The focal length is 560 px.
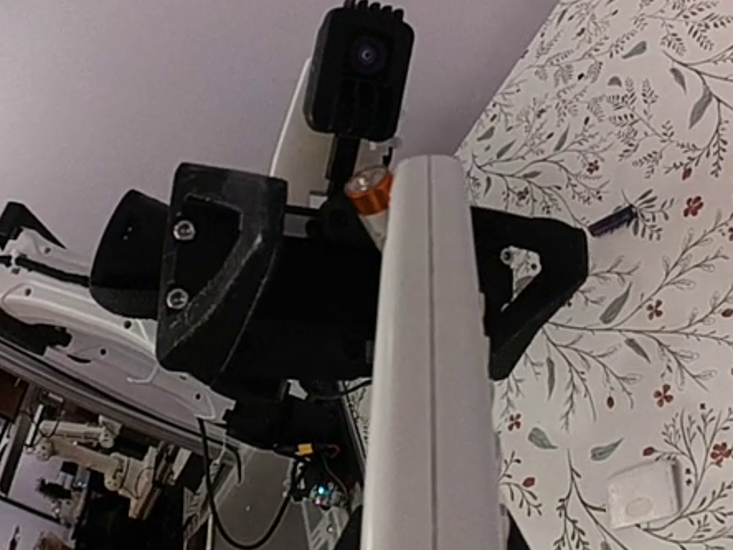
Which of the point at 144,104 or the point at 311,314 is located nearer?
the point at 311,314

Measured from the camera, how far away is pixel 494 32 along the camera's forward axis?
0.703 m

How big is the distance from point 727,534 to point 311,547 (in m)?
0.465

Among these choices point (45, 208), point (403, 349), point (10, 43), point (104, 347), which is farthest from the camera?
point (45, 208)

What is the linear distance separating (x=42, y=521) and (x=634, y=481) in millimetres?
3985

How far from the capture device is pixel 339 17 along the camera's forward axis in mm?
198

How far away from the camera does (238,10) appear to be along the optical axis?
63.3 cm

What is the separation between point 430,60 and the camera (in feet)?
2.311

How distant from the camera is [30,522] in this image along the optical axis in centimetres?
305.7

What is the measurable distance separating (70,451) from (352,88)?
56.86 inches

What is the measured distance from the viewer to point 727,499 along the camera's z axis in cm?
24.2

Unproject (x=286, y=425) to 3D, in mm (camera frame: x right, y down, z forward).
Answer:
(-91, 168, 616)

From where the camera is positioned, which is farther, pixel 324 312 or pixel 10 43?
pixel 10 43

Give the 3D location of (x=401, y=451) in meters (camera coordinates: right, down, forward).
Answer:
(0.004, 0.021, 0.066)

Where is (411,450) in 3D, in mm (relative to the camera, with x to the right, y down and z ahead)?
(5, 21, 66)

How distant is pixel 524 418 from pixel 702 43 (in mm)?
347

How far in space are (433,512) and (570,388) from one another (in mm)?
354

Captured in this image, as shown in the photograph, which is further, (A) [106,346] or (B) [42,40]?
(B) [42,40]

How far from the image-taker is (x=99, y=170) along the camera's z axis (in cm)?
68.1

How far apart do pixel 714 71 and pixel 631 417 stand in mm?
278

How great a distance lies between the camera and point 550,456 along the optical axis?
369mm

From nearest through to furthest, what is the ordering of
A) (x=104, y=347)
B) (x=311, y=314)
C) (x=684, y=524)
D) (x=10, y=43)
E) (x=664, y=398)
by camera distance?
(x=311, y=314) < (x=684, y=524) < (x=664, y=398) < (x=104, y=347) < (x=10, y=43)

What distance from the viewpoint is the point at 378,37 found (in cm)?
20.5
